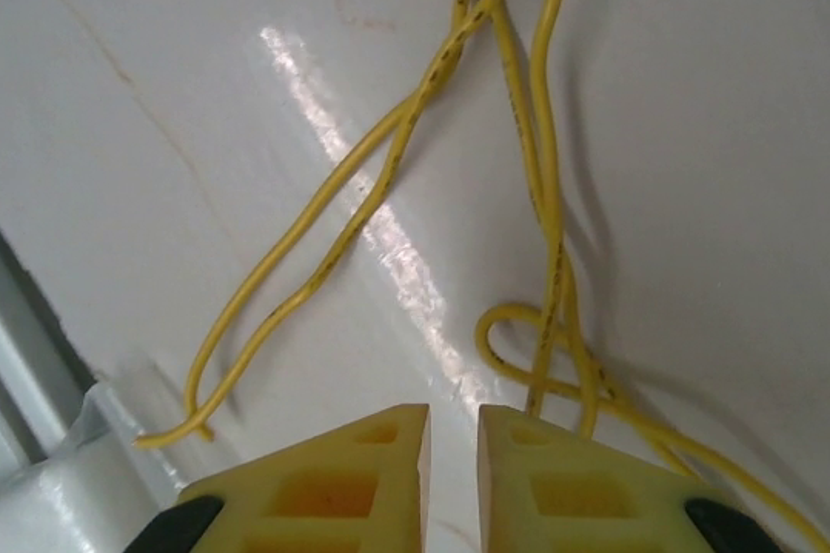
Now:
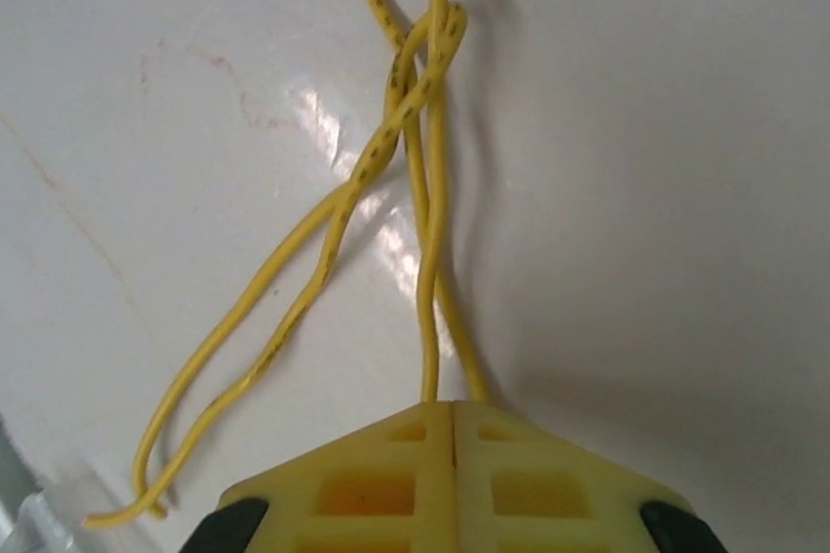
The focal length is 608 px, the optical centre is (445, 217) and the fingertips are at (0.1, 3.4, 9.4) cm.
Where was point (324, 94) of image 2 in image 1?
out of view
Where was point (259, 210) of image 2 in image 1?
[345, 110]
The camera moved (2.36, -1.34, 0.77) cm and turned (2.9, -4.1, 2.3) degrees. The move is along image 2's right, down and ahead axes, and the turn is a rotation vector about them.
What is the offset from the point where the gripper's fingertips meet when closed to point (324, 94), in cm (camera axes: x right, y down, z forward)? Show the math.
Match in image 1: out of view, so can't triangulate
Estimated depth ≈ 10.6 cm
Right of the camera = (x - centre x) * depth / focal length = (324 - 445) * 10.6 / 608 = -2.1 cm
Down from the camera = (y - centre y) * depth / focal length = (94 - 217) * 10.6 / 608 = -2.1 cm
From the fingertips = (right, down, depth) - fingertips = (-2.1, -2.1, 10.6) - (0.1, 3.4, 9.4) = (-2.2, -5.5, 1.2) cm
Would closing now pinch that exact spot? no
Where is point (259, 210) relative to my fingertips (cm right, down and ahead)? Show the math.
Match in image 1: (345, 110)
Lens distortion: small
Corrected for the turn = (345, 110) rotated by (-2.9, 4.1, -2.3) degrees = (386, 145)
Disparity in x = 386 - 259 = 127 px
Pixels from centre = 386 - 445 = -59 px
Depth = (focal length * move right - pixels from centre * move ahead) / disparity = (608 * 2.36 - (-59) * 0.77) / 127 = (1434.88 - (-45.43)) / 127 = 1480.31 / 127 = 11.7 cm
Right of the camera = (x - centre x) * depth / focal length = (259 - 445) * 11.7 / 608 = -3.6 cm
Down from the camera = (y - centre y) * depth / focal length = (210 - 217) * 11.7 / 608 = -0.1 cm
From the fingertips = (right, down, depth) - fingertips = (-3.6, -0.1, 11.7) - (0.1, 3.4, 9.4) = (-3.7, -3.5, 2.3) cm
Would closing now pinch that exact spot? no
